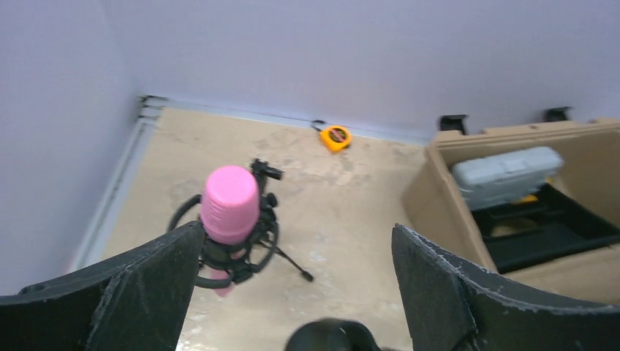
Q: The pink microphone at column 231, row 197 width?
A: The pink microphone at column 231, row 197 is roughly 4.2 cm across.
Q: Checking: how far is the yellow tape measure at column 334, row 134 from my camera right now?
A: The depth of the yellow tape measure at column 334, row 134 is 67.2 cm.
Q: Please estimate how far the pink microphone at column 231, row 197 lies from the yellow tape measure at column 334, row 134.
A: The actual distance between the pink microphone at column 231, row 197 and the yellow tape measure at column 334, row 134 is close to 47.3 cm.
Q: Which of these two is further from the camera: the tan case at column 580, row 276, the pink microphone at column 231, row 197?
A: Checking the tan case at column 580, row 276 against the pink microphone at column 231, row 197, the farther from the camera turns out to be the tan case.
